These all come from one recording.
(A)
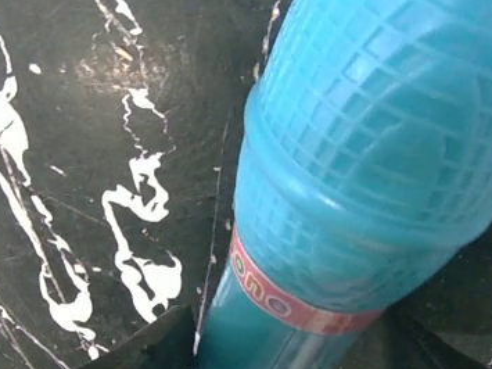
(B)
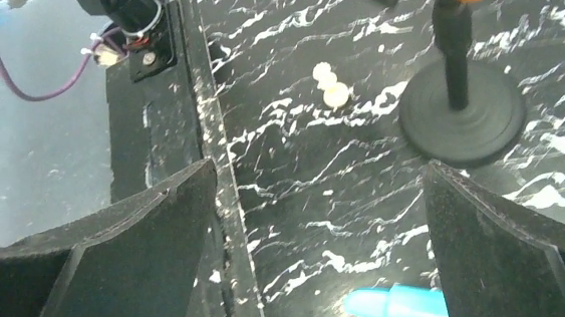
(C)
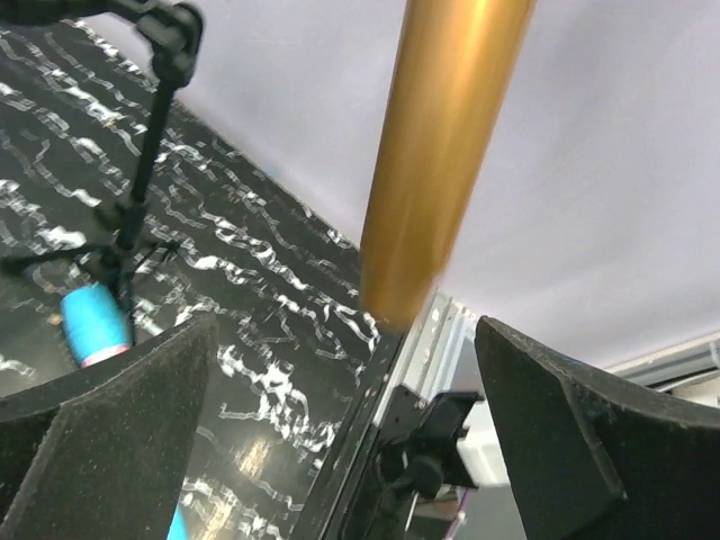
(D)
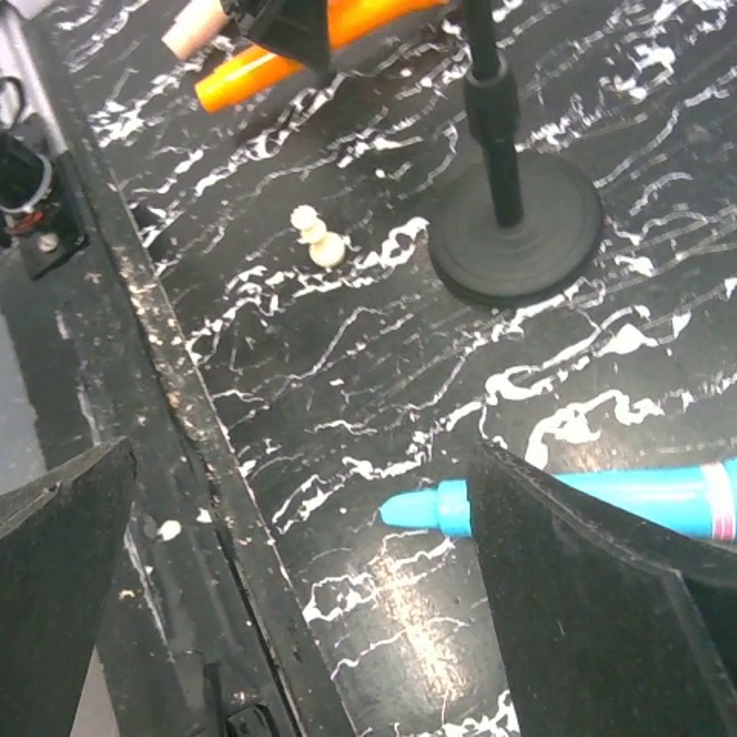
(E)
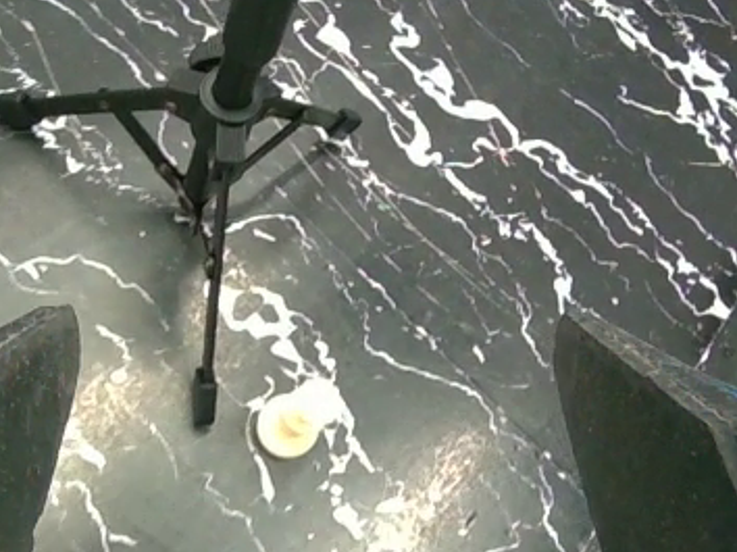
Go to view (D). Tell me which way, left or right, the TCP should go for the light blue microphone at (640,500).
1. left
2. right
2
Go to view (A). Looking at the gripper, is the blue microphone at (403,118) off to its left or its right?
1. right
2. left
1
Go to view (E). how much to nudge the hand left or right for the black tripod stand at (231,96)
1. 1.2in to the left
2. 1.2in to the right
1
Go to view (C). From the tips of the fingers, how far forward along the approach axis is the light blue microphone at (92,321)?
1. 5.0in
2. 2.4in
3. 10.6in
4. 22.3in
1
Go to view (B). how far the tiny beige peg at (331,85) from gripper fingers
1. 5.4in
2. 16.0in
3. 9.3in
3
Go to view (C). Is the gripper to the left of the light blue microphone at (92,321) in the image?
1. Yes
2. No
2
